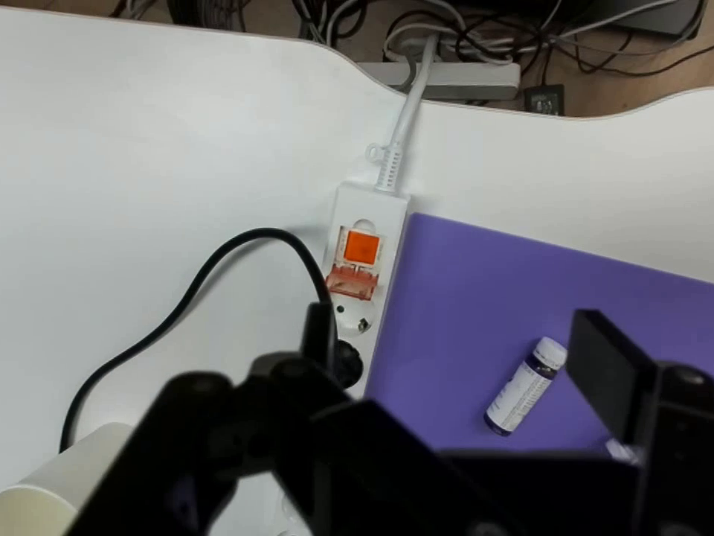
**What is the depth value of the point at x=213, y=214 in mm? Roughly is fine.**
419 mm

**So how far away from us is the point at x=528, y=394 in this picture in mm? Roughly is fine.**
395 mm

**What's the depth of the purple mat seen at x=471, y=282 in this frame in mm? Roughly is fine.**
404 mm

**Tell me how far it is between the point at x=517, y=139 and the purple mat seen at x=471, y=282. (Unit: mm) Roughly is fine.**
106 mm

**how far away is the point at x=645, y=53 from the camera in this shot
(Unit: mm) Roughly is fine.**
1021 mm

